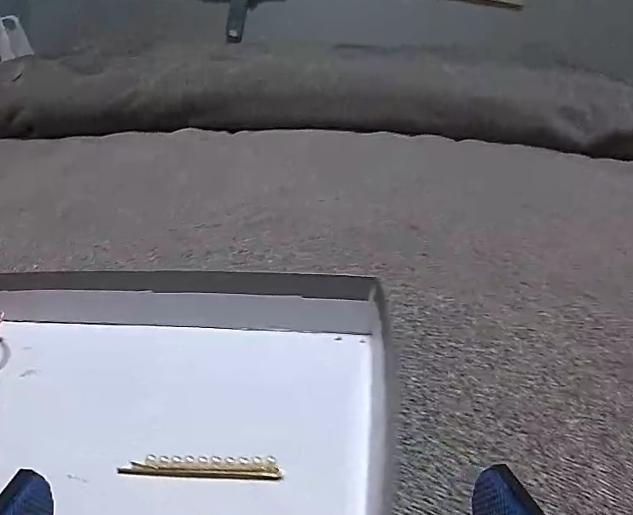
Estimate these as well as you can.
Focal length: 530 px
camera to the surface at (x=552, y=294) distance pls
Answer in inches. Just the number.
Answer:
13.7
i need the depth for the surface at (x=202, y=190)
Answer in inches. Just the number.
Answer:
21.7
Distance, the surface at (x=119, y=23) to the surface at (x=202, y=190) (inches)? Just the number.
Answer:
80.6
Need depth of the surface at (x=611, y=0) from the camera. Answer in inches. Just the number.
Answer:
76.2
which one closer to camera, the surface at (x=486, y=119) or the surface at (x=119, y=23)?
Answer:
surface at (x=486, y=119)
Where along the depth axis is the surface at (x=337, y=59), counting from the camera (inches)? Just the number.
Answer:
34.0
